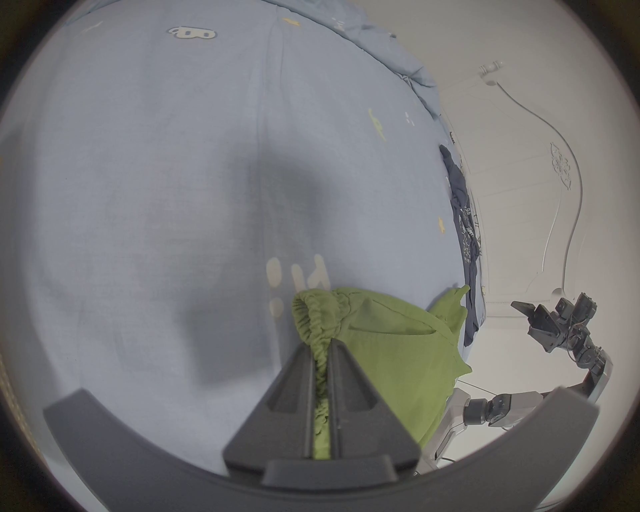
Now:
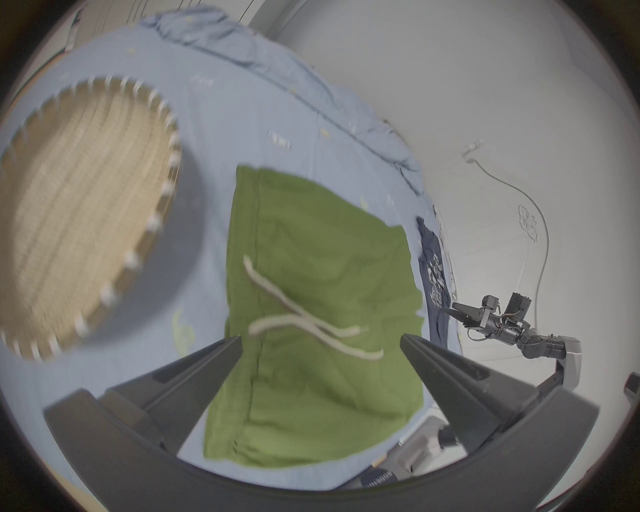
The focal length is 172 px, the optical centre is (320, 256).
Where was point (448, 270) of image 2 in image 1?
[473, 212]
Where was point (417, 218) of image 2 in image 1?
[440, 147]
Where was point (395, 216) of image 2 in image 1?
[419, 142]
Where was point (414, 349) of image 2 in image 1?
on the gripper
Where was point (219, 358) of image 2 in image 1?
on the gripper
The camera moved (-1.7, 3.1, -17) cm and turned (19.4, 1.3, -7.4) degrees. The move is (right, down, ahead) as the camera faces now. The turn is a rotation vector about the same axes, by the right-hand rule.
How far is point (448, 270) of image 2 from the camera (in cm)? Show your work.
Same point in image 1: (473, 212)
Lens distortion: too large to triangulate
Depth by eye ≈ 87.0 cm
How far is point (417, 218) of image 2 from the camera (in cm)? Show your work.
Same point in image 1: (440, 147)
Lens distortion: too large to triangulate
Depth by eye ≈ 70.0 cm
